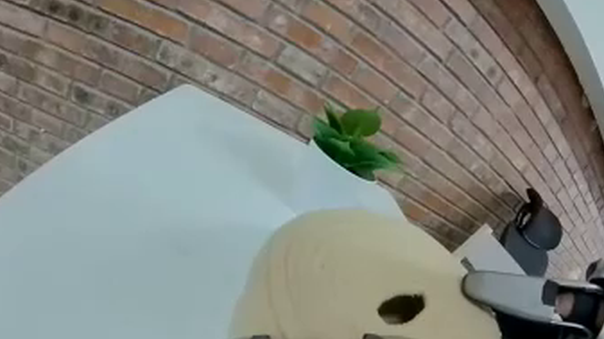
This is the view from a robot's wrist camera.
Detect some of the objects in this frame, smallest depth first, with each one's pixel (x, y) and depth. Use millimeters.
1. green potted plant: [339, 165]; 325 mm
2. white side table: [483, 250]; 708 mm

